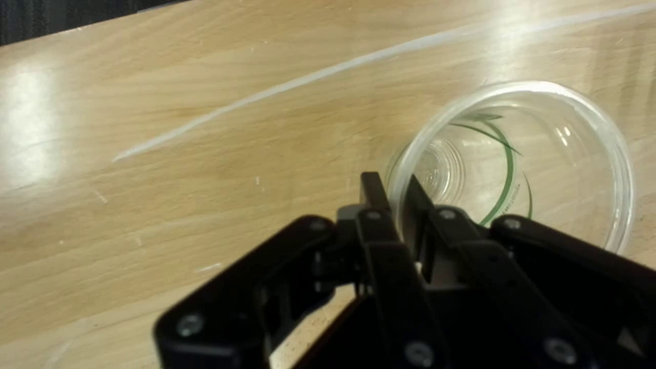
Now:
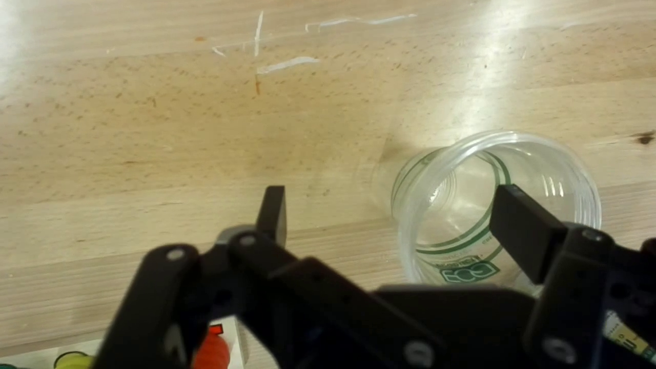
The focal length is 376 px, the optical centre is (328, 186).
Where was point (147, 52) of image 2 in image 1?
hidden
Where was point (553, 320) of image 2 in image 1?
on the gripper
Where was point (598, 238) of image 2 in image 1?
on the gripper
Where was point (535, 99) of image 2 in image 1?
out of view
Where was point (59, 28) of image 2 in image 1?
hidden
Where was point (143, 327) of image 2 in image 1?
on the gripper
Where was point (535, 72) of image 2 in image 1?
out of view
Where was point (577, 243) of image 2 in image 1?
on the gripper
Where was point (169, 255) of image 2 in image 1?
on the gripper
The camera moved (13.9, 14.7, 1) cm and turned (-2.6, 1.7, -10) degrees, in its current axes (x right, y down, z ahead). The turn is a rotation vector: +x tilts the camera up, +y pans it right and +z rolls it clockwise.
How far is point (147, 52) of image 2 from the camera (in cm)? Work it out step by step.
Same point in image 1: hidden, so can't triangulate
Depth by eye ≈ 24.1 cm
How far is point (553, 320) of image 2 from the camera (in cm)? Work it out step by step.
Same point in image 1: it moves with the camera, so can't triangulate
Depth by eye ≈ 7.4 cm
